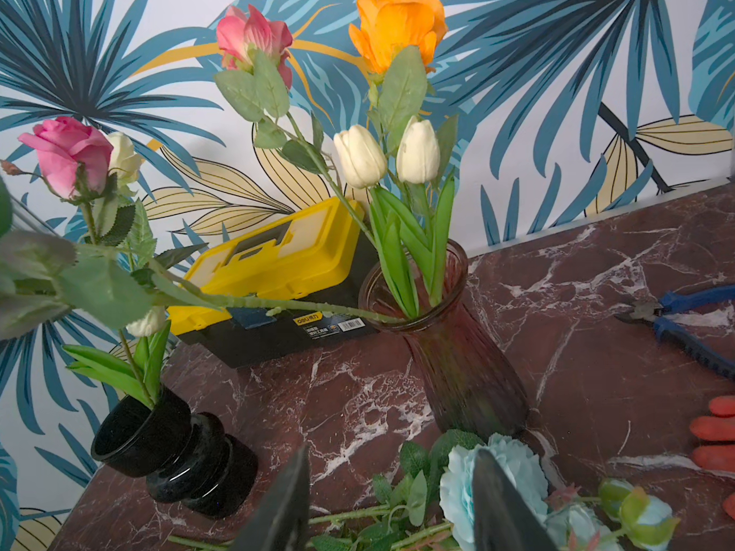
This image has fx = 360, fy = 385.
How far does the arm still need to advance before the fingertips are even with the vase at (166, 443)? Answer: around 22.2 centimetres
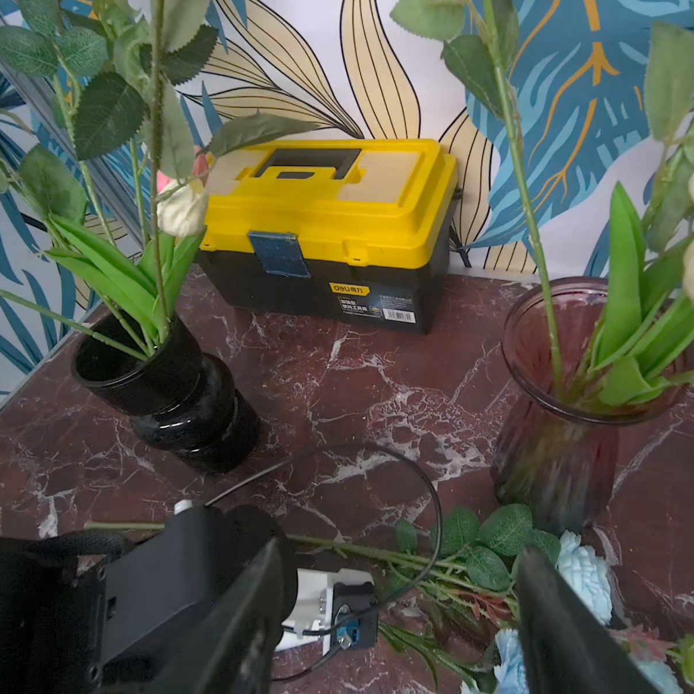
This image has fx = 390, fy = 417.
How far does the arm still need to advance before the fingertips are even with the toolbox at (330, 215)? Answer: around 36.8 centimetres
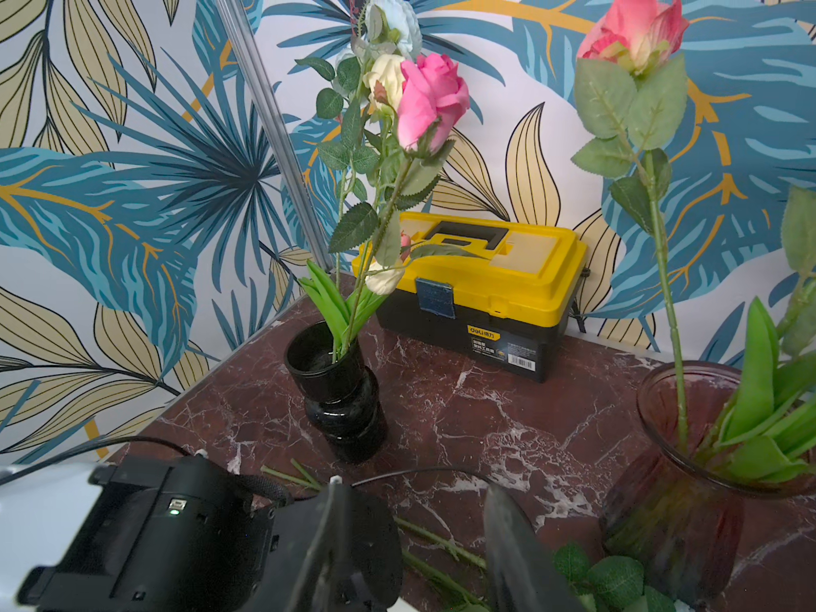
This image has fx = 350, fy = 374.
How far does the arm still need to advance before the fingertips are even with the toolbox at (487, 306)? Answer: around 37.5 centimetres
